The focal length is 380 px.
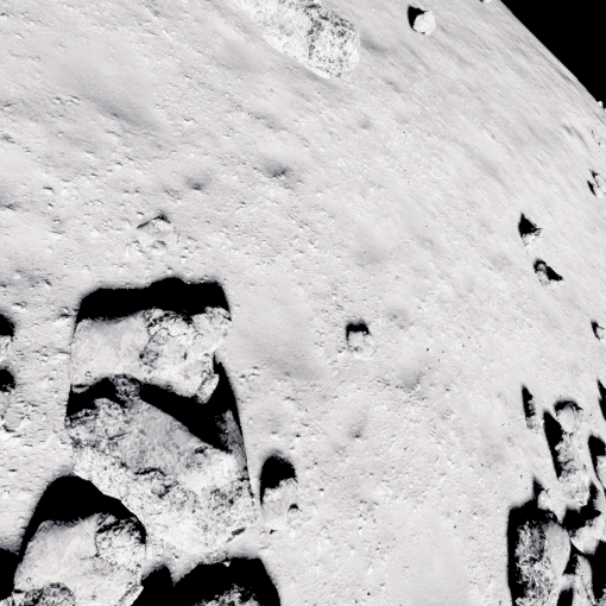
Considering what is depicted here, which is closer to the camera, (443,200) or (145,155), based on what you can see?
(145,155)

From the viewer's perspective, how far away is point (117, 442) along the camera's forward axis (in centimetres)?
351

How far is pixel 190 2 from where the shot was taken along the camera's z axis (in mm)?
6571

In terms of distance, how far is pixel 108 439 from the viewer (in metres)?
3.49

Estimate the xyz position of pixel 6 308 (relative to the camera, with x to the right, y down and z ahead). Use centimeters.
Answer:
(-287, 4, 377)

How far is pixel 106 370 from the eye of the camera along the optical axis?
3.78 metres

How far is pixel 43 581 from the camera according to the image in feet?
10.4

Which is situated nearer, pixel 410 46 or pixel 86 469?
pixel 86 469

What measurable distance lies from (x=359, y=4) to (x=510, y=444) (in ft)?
36.0

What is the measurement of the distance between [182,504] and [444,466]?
4297 mm

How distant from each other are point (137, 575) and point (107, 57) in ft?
20.6

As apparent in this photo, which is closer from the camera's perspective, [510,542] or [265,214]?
[265,214]

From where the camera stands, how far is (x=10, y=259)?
3.91 m

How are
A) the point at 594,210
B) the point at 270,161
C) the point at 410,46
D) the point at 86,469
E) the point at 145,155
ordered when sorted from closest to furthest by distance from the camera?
the point at 86,469 → the point at 145,155 → the point at 270,161 → the point at 410,46 → the point at 594,210

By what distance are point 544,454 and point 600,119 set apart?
18.8 m

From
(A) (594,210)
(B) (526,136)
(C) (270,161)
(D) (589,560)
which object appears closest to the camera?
(C) (270,161)

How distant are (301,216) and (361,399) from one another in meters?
3.02

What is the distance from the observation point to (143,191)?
4888 millimetres

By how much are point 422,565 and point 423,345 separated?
10.6ft

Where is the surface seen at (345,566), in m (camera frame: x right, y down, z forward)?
(0.52, 3.18, 4.73)

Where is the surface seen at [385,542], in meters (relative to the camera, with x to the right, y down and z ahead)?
(1.10, 3.15, 5.13)

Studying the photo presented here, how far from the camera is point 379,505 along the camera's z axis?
17.3 ft

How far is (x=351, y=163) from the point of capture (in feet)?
23.9
